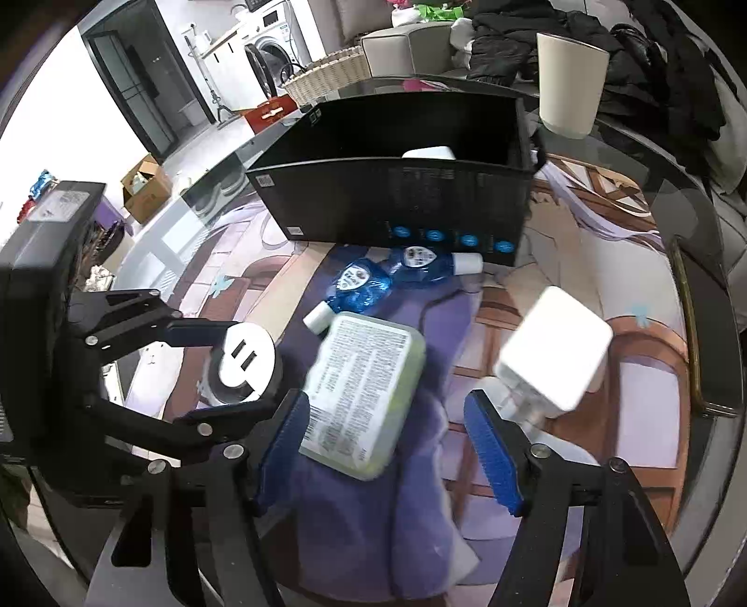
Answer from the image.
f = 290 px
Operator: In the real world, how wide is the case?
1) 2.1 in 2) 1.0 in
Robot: 1
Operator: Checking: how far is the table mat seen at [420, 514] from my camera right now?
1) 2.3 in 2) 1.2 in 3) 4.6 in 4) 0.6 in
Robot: 3
